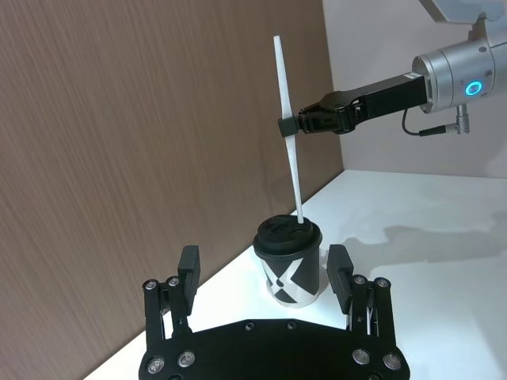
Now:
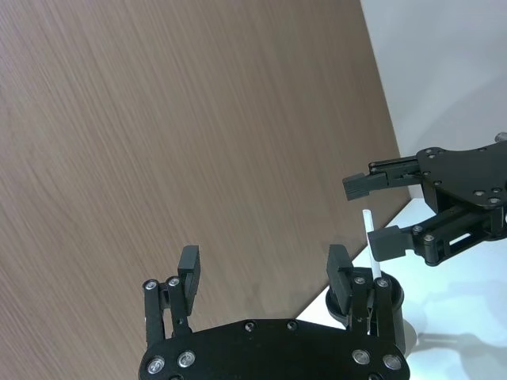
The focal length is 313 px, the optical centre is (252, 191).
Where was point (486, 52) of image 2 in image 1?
[420, 38]
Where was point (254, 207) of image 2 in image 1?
[194, 153]
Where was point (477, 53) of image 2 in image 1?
[413, 38]
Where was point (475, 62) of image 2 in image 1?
[410, 46]
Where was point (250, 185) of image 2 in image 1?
[192, 131]
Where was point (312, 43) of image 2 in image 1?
out of view
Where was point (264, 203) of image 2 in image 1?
[204, 152]
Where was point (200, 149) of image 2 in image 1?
[142, 85]
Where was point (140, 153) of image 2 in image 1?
[76, 78]
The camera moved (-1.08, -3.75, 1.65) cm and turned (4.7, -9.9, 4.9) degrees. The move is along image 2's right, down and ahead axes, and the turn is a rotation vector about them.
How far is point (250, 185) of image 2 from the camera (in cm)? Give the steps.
Match in image 1: (192, 131)
Lens distortion: small
Without the rotation = (192, 131) rotated by (-4.7, 9.9, -4.9) degrees = (243, 161)
Disparity in y = 161 − 185 = -24 px
Pixels from centre = 161 − 191 = -30 px
Depth = (focal length × move down − pixels from centre × move ahead) ÷ disparity = (313 × (-3.75) − (-30) × 1.65) ÷ (-24) = (-1173.75 − (-49.5)) ÷ (-24) = -1124.25 ÷ (-24) = 46.8 cm
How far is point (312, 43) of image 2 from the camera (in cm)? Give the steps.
Match in image 1: out of view, so can't triangulate
Depth ≈ 56.1 cm
